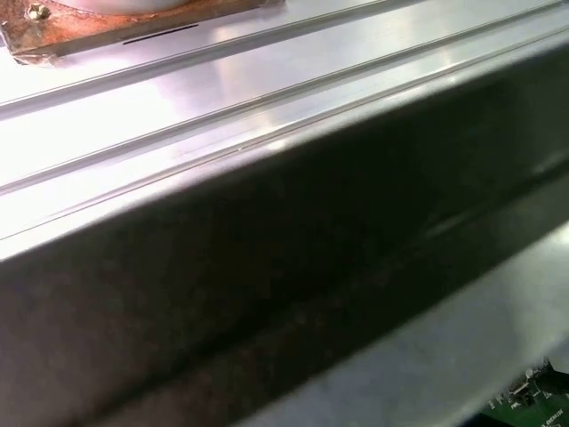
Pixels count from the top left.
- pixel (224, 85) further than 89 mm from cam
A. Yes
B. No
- A
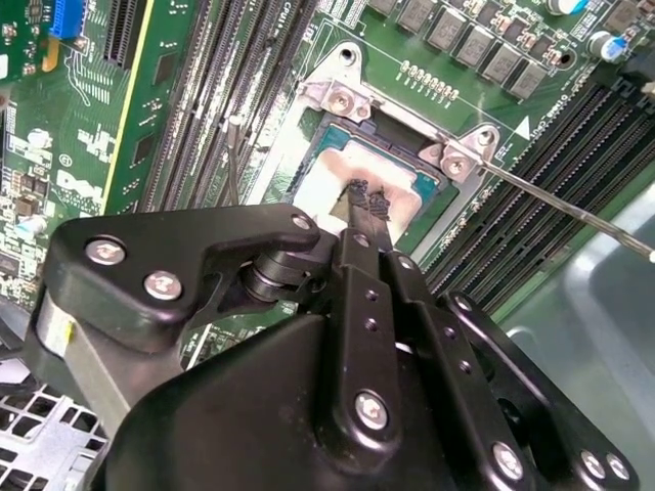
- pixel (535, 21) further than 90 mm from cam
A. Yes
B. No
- A
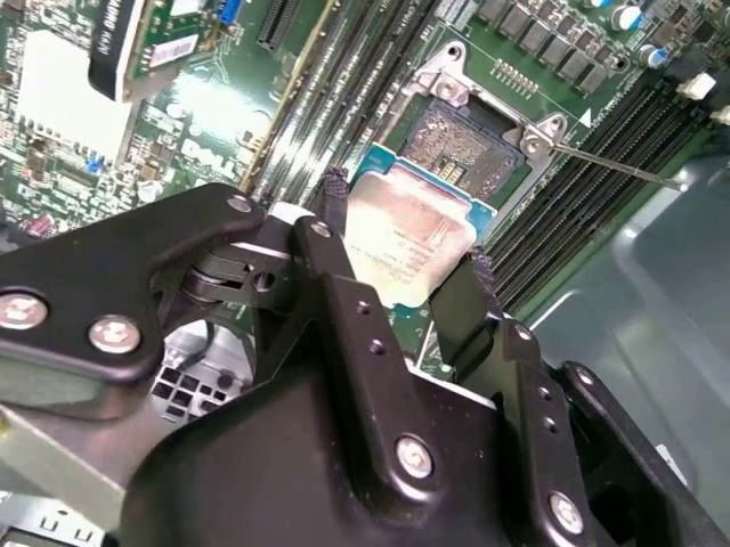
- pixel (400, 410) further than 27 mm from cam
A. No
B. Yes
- B
